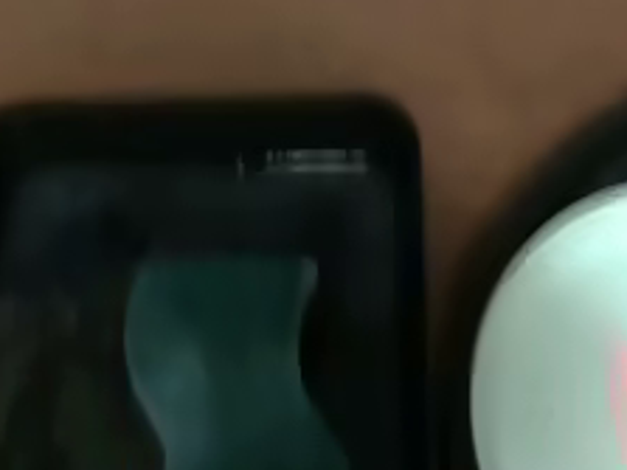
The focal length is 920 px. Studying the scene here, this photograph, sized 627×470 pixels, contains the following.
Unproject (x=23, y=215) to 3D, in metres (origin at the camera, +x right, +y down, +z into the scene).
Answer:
(-0.125, -0.009, 0.402)

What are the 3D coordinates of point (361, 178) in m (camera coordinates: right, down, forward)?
(0.021, -0.025, 0.399)

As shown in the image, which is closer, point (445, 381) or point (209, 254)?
point (445, 381)

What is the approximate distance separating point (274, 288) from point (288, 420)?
0.162 ft

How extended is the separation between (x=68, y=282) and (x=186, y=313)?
0.237ft

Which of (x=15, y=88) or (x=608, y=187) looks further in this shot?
(x=15, y=88)

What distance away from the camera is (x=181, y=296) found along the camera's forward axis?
1.123 feet

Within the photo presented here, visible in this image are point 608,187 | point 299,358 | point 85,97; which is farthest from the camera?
point 85,97

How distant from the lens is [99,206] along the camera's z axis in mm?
401

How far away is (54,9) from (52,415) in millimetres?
210

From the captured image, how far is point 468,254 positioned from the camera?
37.8 cm

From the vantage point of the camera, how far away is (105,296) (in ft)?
1.248

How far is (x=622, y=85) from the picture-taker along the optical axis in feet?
1.357

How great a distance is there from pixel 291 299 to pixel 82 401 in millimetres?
91

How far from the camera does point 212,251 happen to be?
0.387m

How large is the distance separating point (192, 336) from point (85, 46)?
0.183 m

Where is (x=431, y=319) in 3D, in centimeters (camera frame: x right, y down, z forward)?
(4.7, 3.3, 36.5)

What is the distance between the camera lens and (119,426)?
0.354 m

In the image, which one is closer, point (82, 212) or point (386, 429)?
point (386, 429)

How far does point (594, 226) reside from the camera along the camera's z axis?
0.359m

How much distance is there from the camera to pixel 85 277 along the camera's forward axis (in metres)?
0.385

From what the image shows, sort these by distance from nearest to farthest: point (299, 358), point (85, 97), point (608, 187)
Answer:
point (299, 358), point (608, 187), point (85, 97)

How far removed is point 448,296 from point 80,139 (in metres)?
0.173
